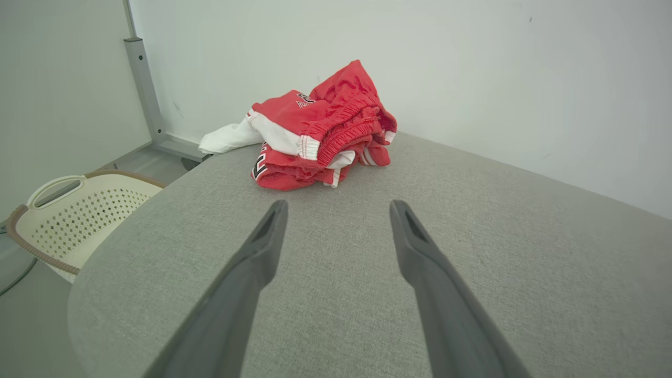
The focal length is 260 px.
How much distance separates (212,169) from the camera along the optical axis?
1.116ft

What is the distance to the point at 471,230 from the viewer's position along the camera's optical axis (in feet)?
0.931

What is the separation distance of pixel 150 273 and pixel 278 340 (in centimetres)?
13.1

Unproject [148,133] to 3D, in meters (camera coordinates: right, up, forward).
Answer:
(-0.568, 0.146, 0.773)

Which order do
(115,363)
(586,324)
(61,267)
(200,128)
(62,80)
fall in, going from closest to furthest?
(115,363)
(586,324)
(61,267)
(62,80)
(200,128)

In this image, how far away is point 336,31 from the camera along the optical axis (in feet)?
1.826

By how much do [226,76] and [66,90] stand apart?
1.119 ft

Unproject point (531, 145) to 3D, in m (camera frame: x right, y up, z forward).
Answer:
(0.447, 0.081, 0.566)

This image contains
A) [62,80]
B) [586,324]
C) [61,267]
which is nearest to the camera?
[586,324]

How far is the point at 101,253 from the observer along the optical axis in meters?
0.244

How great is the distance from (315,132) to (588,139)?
0.641 metres

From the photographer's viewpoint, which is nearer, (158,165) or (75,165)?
(75,165)

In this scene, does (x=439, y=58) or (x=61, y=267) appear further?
(x=439, y=58)

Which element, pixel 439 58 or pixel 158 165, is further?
pixel 158 165

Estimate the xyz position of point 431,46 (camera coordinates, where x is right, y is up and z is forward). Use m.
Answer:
(0.202, 0.278, 0.523)

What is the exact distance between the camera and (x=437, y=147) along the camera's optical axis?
46.2 centimetres

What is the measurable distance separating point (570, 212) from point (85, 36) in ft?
3.201

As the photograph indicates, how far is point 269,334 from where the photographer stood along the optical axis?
195mm

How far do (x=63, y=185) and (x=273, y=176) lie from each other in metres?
0.542

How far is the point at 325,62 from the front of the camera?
1.953 feet

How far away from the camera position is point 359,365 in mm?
188

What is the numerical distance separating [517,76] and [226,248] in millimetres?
611

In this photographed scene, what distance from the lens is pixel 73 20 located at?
1.655ft
